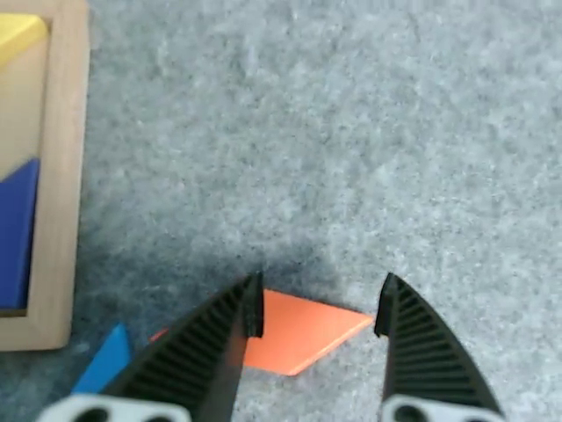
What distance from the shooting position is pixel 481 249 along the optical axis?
0.161 meters

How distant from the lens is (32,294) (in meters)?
0.121

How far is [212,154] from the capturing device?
149 mm

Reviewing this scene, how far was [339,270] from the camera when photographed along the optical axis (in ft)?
0.488

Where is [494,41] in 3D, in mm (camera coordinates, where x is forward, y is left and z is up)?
(183, -94, 78)

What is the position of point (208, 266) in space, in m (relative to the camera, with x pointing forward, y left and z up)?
(0.140, 0.029, -0.020)

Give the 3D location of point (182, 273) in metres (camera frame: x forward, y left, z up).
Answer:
(0.138, 0.038, -0.022)

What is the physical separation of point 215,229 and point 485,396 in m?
0.097

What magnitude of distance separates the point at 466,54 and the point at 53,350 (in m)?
0.200

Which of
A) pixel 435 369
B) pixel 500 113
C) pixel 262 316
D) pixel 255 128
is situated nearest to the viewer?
pixel 435 369

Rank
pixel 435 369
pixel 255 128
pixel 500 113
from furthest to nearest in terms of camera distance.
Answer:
pixel 500 113 > pixel 255 128 > pixel 435 369

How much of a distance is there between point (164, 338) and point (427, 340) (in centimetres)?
6.2

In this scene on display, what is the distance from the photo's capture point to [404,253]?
0.155 meters

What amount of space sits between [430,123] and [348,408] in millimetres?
117

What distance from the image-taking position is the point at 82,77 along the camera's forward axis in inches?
5.40

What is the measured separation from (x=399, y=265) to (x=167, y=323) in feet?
0.289

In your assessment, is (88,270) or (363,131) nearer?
(88,270)

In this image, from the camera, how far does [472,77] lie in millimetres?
177

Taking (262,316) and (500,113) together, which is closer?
(262,316)

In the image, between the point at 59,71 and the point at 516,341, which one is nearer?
the point at 59,71

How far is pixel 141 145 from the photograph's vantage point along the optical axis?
0.145m

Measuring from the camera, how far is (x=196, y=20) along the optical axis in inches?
6.24

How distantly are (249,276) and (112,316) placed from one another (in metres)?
0.050
